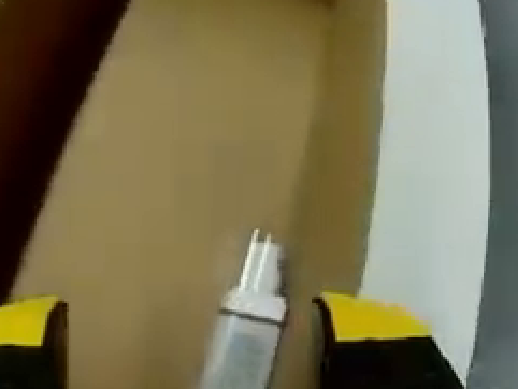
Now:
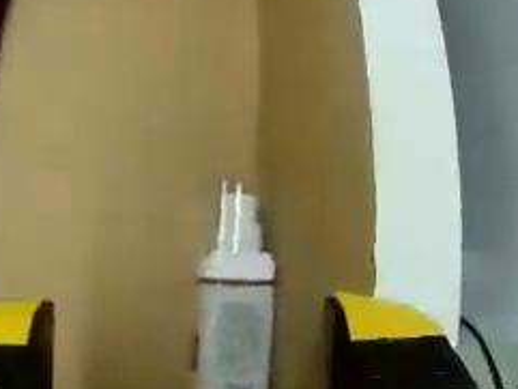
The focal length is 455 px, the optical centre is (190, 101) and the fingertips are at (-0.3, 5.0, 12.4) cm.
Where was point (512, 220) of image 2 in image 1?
out of view
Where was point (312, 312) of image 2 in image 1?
[307, 346]
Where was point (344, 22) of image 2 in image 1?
[373, 109]
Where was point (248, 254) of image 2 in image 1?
[264, 295]
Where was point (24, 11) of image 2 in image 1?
[115, 61]
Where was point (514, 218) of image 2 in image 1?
out of view
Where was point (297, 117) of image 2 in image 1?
[326, 182]
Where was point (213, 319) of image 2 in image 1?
[224, 346]
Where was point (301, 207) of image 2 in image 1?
[315, 259]
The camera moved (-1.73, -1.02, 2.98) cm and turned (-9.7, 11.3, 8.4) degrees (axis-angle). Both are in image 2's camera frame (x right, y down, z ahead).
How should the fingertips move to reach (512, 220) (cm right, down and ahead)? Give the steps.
In image 1: out of view, so can't triangulate
Depth by eye ≈ 21.8 cm
Right of the camera ≈ 19.5 cm
Down from the camera ≈ 7.2 cm
Offset = (right, down, depth) − fingertips = (19.5, 7.2, 21.8) − (-0.3, 5.0, 12.4) = (19.8, 2.2, 9.4) cm
Is that point where the fingertips would close? no
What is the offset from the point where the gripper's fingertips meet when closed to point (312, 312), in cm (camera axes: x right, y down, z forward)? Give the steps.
In image 1: (307, 346)
Lens distortion: too large to triangulate
Depth by eye ≈ 13.5 cm
Right of the camera ≈ 4.0 cm
Down from the camera ≈ 7.0 cm
Offset = (right, down, depth) − fingertips = (4.0, 7.0, 13.5) − (-0.3, 5.0, 12.4) = (4.3, 2.0, 1.1) cm
Is that point where the fingertips would close? no
